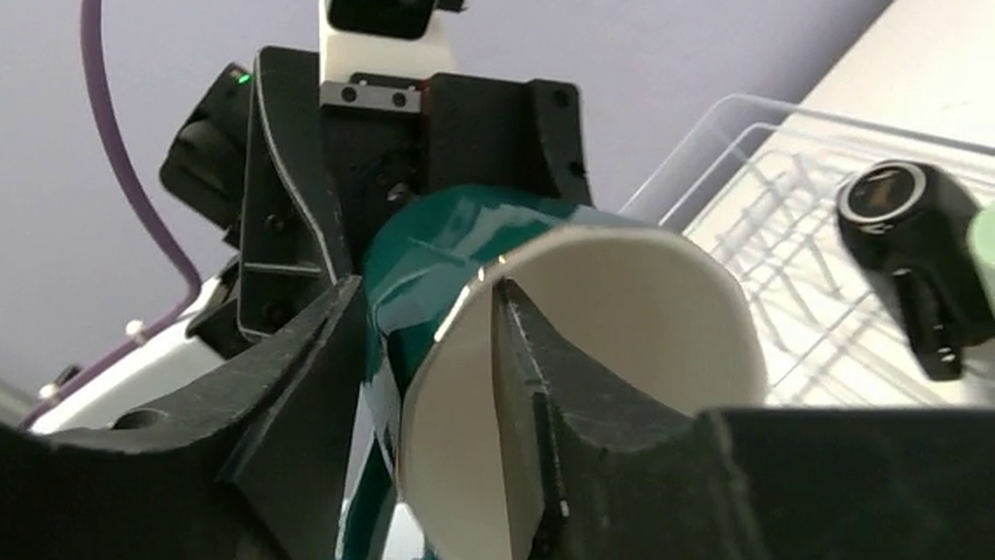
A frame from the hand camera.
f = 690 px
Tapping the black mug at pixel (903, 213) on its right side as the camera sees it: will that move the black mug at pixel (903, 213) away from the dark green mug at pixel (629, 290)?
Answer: No.
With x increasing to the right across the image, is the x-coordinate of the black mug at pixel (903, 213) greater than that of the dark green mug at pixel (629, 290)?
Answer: Yes.
